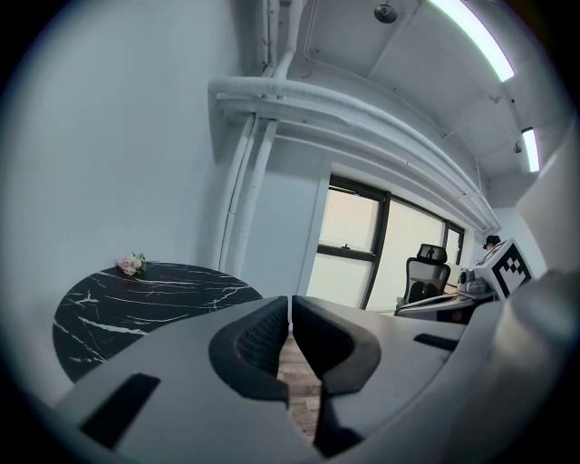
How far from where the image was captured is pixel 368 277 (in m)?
1.757

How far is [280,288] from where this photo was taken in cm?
137.0

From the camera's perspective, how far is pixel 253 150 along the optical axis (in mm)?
1118

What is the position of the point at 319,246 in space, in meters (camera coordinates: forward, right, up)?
(1.656, 0.371, -0.183)

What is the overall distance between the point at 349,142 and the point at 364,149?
0.652 ft

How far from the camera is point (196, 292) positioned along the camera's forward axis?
524mm

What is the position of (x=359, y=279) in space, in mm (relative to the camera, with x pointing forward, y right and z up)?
(1766, 995, -689)

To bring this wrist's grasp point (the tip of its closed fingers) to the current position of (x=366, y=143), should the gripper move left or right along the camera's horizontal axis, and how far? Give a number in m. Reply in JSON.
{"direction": "right", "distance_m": 0.796}

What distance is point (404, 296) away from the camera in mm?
1188

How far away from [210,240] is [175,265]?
584 mm

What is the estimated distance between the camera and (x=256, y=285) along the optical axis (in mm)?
1348

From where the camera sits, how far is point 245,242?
3.582 feet

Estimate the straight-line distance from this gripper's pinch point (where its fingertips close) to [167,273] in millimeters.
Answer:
846

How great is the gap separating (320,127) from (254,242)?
125.6 centimetres

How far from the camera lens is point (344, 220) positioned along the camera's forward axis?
1706 millimetres

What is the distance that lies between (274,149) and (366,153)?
41.28 inches

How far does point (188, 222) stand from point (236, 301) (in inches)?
35.76

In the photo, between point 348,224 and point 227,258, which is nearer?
point 227,258

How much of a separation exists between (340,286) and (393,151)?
1.742 metres

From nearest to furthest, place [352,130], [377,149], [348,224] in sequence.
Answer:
[352,130], [377,149], [348,224]

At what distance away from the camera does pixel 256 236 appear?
4.329 feet

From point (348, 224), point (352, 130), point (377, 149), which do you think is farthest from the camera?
point (348, 224)

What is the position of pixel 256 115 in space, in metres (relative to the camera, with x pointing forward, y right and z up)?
(1.016, -0.295, 1.058)

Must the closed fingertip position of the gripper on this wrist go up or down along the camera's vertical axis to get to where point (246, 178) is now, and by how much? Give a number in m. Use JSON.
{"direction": "up", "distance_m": 0.518}

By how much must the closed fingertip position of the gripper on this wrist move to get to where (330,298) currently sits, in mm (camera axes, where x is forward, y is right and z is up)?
(1639, 562, -885)

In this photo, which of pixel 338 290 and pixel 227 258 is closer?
pixel 227 258

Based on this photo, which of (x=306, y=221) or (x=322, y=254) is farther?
(x=322, y=254)
